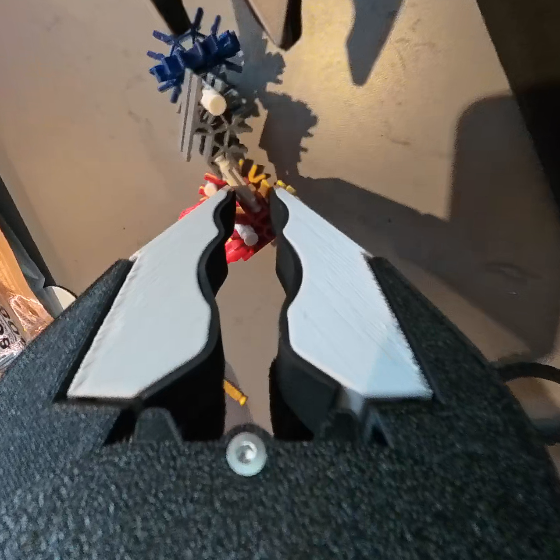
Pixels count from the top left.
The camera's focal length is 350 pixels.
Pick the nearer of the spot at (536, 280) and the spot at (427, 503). Pretty sure it's the spot at (427, 503).
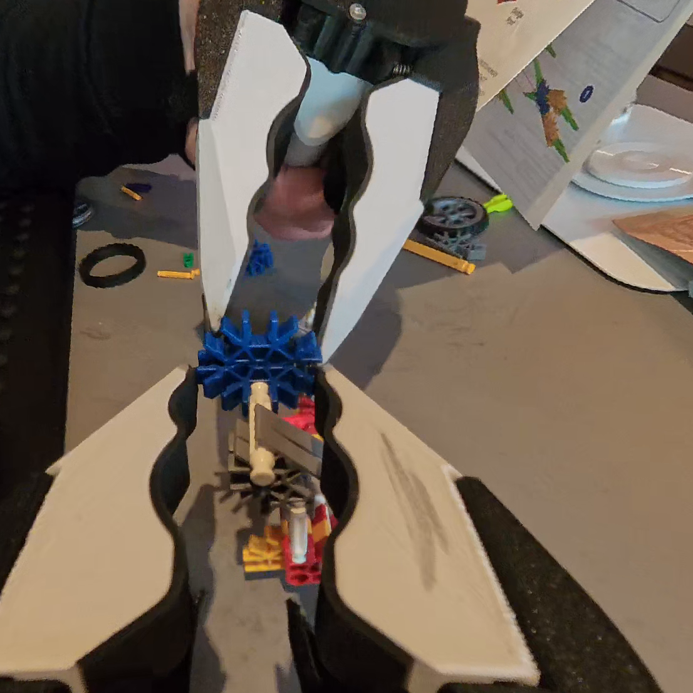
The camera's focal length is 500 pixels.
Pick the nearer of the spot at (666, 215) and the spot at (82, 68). Pretty sure it's the spot at (82, 68).
